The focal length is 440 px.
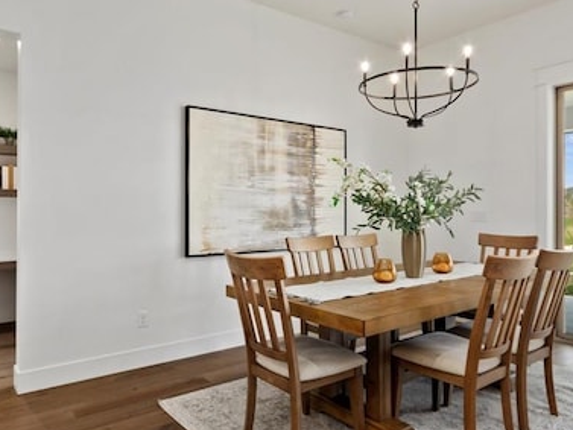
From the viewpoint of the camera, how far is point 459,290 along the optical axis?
2.47 meters

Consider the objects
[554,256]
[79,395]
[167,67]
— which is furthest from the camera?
[167,67]

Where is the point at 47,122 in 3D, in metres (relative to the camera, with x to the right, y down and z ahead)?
(-1.64, -0.64, 2.87)

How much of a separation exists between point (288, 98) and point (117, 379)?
2.84 meters

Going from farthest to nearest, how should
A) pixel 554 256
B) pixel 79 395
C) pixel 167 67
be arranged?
pixel 167 67
pixel 79 395
pixel 554 256

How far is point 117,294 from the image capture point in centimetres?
322

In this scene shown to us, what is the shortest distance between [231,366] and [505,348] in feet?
6.39

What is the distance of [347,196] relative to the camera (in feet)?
15.5

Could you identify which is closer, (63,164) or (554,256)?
(554,256)

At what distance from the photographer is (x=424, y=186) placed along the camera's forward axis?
8.95ft

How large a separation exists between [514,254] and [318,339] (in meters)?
1.94

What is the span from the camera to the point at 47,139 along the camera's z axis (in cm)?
288

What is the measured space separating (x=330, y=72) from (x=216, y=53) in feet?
4.47

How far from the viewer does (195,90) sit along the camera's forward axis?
3.58 m

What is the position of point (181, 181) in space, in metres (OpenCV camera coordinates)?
(-0.86, -0.28, 3.50)

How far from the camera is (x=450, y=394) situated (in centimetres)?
281

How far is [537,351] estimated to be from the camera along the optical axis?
8.29 ft

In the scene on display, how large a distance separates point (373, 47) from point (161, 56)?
102 inches

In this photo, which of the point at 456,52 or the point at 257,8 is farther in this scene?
the point at 456,52

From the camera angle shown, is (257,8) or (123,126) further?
(257,8)

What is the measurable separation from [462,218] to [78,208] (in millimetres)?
3777

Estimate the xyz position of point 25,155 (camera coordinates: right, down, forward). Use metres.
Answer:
(-1.75, -0.40, 2.80)

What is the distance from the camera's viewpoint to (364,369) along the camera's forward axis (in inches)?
97.2
